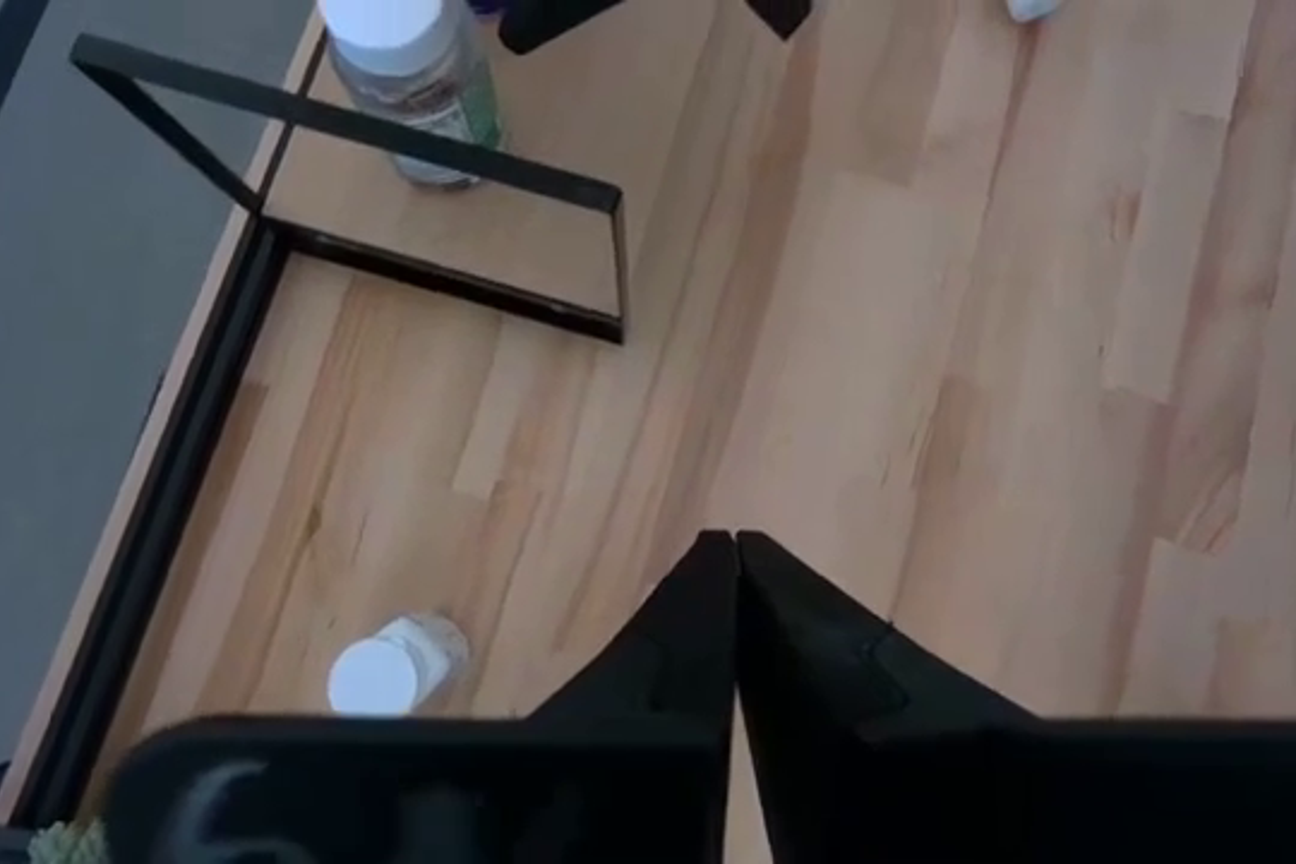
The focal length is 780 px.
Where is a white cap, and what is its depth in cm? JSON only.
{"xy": [387, 44], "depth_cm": 29.7}
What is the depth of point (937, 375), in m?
0.45
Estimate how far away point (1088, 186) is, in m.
0.47
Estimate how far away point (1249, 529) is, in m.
0.45
